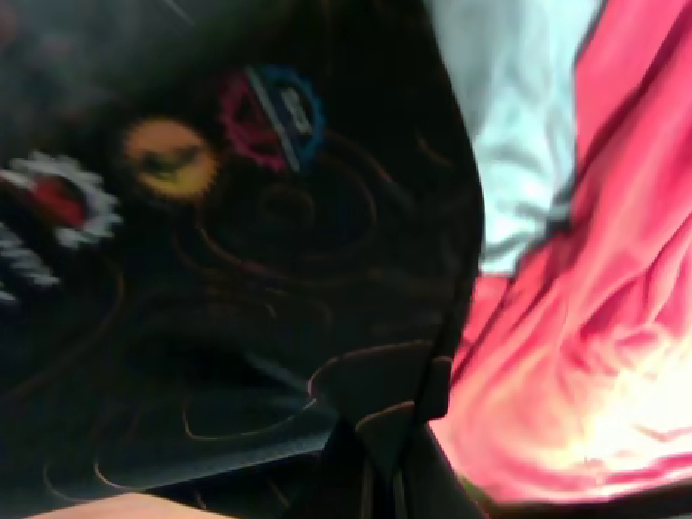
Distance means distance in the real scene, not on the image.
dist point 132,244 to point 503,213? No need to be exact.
about 16cm
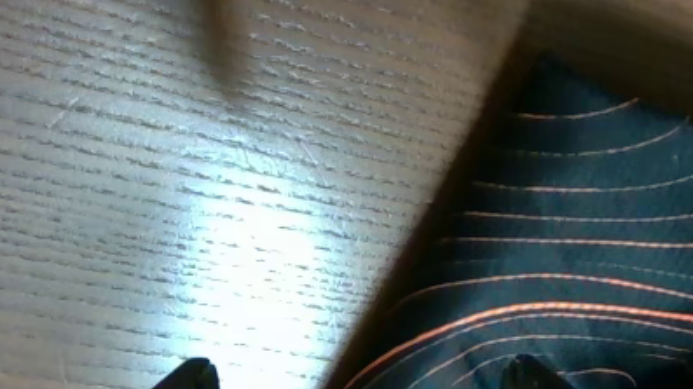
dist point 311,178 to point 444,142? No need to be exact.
about 3cm
